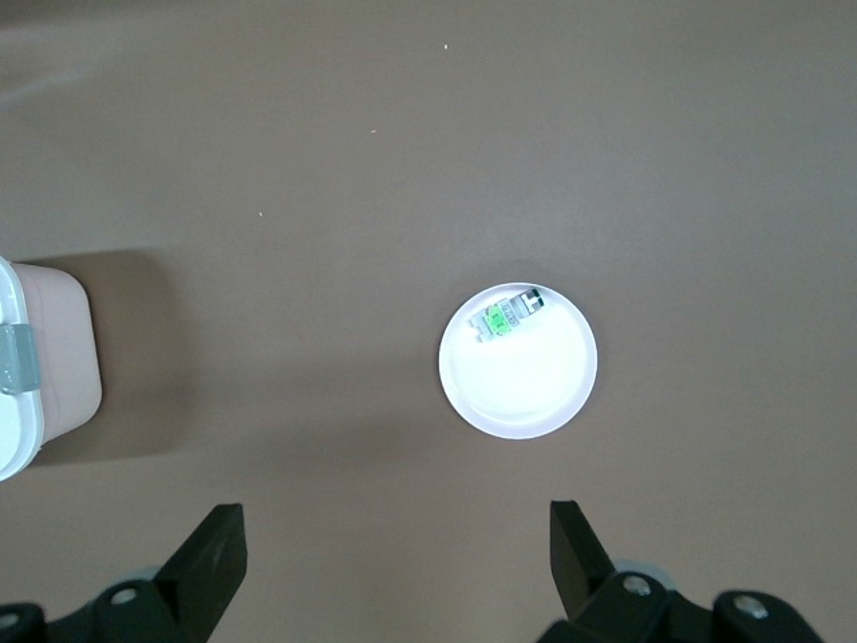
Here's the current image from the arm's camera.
width of the small white plate at (x=518, y=385)?
A: 7.3 in
B: 3.4 in

A

